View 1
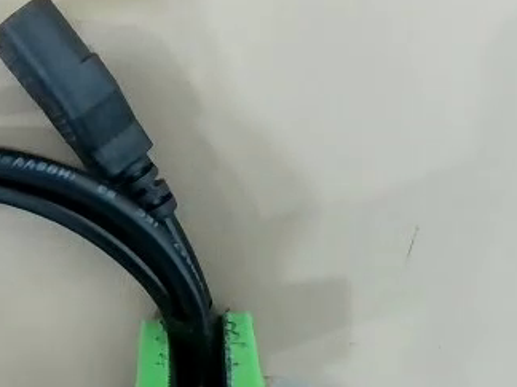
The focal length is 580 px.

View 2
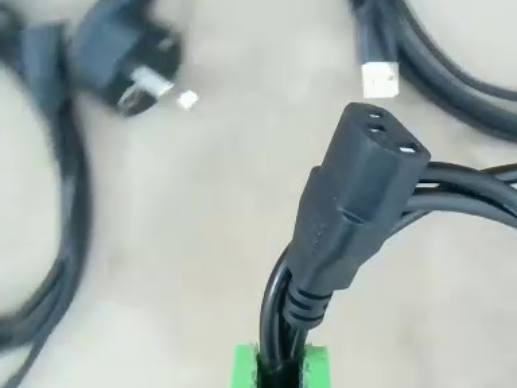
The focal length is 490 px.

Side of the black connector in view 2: right.
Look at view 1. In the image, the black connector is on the left.
